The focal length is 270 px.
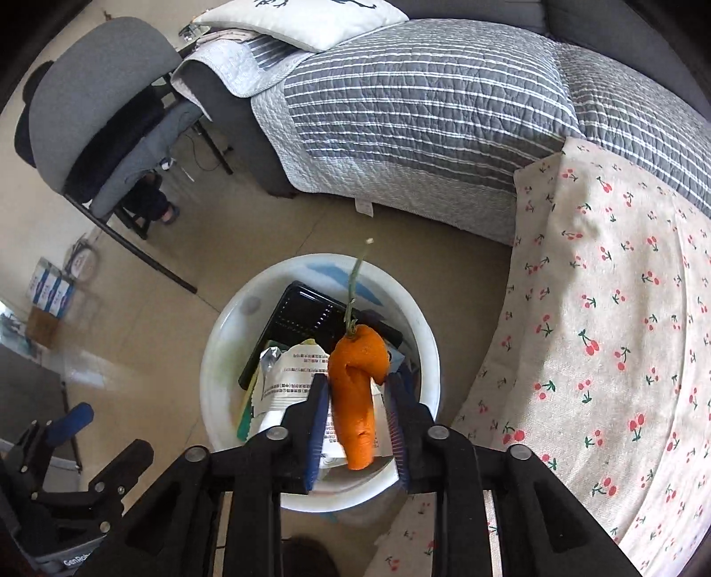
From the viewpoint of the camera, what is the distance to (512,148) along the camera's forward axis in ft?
0.80

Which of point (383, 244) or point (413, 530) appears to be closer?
point (413, 530)

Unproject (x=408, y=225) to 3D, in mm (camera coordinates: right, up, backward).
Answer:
(108, 184, -549)

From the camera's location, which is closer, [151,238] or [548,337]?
[548,337]

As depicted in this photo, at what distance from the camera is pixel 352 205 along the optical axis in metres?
0.66

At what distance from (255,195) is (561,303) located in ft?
3.04

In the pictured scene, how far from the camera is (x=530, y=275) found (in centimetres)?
23.8

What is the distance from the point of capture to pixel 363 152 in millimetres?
398

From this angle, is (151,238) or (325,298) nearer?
(325,298)

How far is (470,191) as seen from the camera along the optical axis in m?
0.35

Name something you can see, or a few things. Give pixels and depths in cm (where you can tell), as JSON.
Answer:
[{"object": "orange peel", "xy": [355, 377], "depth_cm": 12.5}, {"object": "cherry-print cloth", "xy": [599, 333]}, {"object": "grey chair", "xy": [89, 111]}, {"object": "white round bin", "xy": [209, 369], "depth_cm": 20.1}, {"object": "striped quilt", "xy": [421, 102], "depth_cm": 26.5}]

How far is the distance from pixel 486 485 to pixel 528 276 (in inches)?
9.51

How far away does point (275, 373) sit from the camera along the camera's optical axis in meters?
0.16

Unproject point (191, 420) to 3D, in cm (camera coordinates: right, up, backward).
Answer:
(-41.1, -27.0, -55.3)

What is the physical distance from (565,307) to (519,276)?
5.14 inches

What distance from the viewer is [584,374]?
117mm

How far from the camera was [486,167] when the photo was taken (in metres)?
0.30
